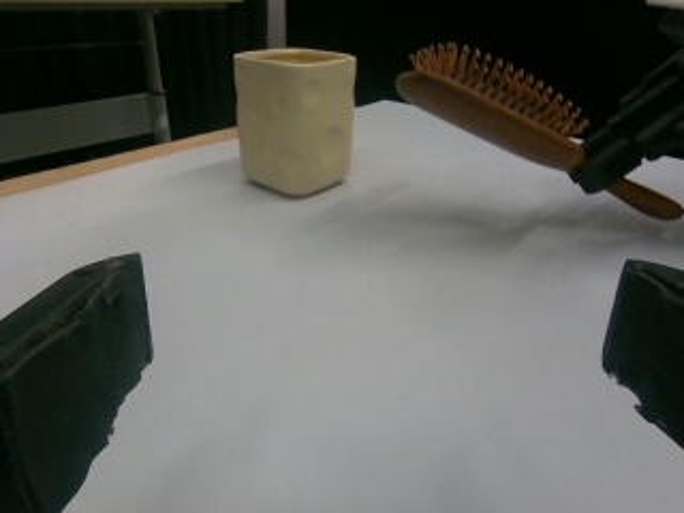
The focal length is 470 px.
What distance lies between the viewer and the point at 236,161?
47.7 centimetres

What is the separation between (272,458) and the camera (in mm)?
181

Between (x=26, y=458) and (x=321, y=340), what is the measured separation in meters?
0.189

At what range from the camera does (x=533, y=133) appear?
311mm

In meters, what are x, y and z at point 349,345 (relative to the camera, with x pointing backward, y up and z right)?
(-0.241, -0.046, 0.004)

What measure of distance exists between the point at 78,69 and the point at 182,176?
1.675 meters

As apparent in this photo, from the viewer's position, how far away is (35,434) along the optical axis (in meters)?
0.059

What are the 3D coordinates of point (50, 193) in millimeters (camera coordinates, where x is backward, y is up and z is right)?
(-391, 54, -250)

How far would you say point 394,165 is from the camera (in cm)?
48.8

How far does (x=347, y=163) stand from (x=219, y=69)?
2207 mm

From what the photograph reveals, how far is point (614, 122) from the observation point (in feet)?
1.127

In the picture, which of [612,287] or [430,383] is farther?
[612,287]

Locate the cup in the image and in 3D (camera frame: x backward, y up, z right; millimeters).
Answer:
(296,118), at (-361, 107, -36)

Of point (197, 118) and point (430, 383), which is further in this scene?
point (197, 118)

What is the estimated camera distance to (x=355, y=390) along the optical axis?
0.706 feet

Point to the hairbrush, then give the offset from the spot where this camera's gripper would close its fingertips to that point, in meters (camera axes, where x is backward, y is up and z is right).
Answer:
[494,101], offset (-0.196, 0.111, 0.094)

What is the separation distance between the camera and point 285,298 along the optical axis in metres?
0.274

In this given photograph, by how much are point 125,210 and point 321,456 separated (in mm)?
273

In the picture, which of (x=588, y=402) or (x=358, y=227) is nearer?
(x=588, y=402)
